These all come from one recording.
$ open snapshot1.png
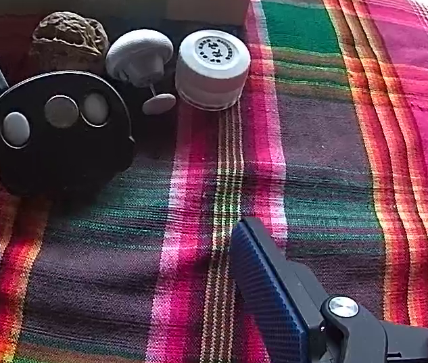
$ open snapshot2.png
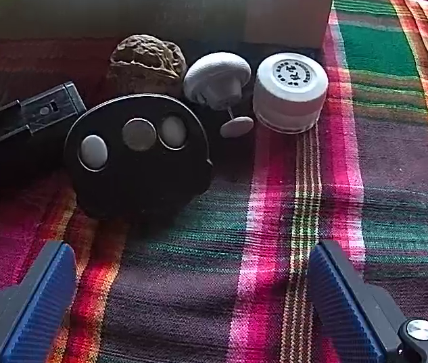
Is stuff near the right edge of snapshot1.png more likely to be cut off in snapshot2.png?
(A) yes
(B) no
A
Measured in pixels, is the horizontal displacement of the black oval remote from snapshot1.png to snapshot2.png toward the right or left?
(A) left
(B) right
B
